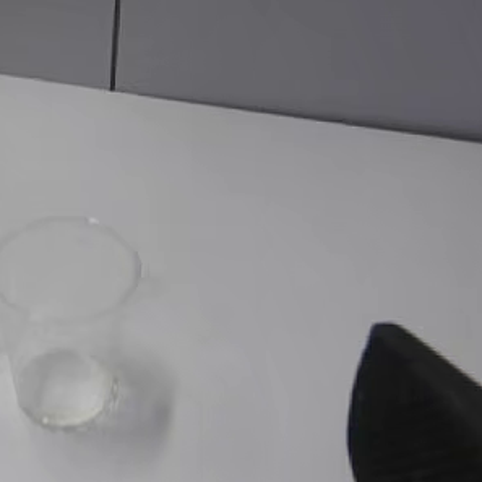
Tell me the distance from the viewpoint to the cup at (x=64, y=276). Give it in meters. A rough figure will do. Roughly 0.44m.
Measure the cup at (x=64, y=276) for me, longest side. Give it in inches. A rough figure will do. Roughly 4in.
